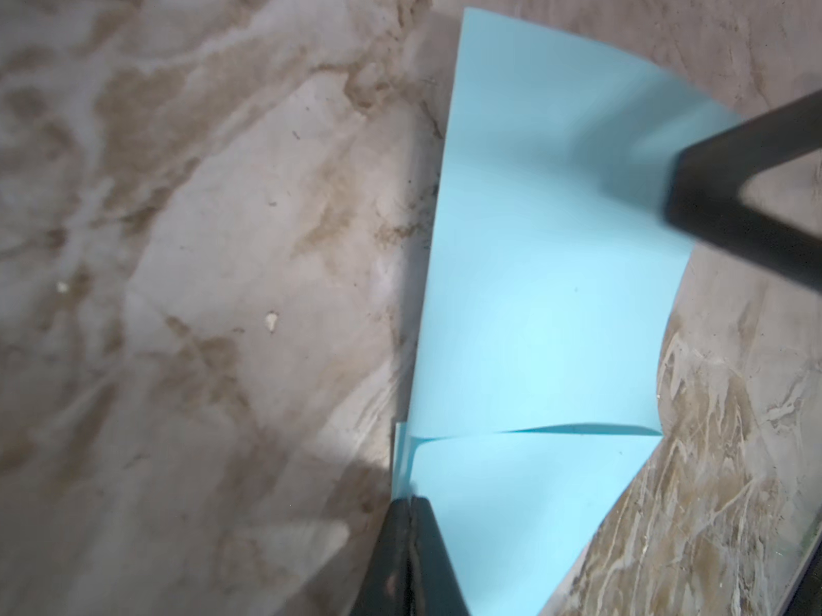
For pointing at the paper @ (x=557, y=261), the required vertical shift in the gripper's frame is up.
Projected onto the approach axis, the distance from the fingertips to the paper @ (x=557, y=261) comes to 3.5 cm.
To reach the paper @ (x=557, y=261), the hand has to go right.
